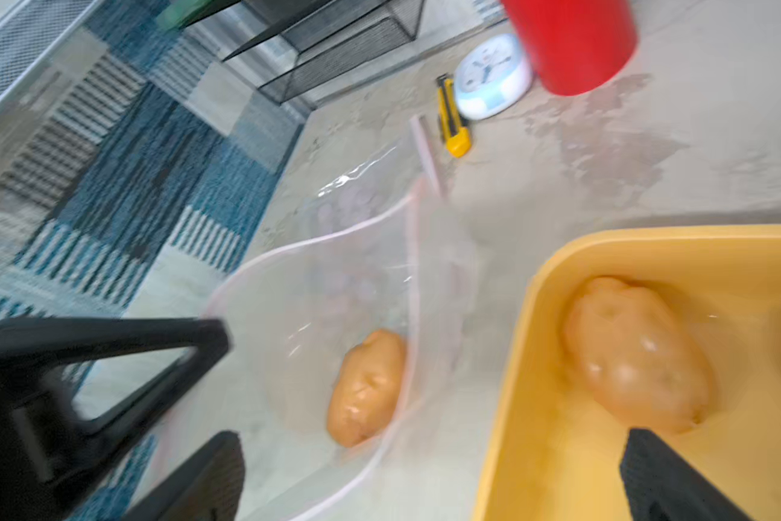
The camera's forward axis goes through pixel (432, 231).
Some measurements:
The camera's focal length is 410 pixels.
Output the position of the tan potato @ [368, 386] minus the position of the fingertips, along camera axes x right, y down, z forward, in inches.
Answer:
(-2.0, 2.7, 9.2)
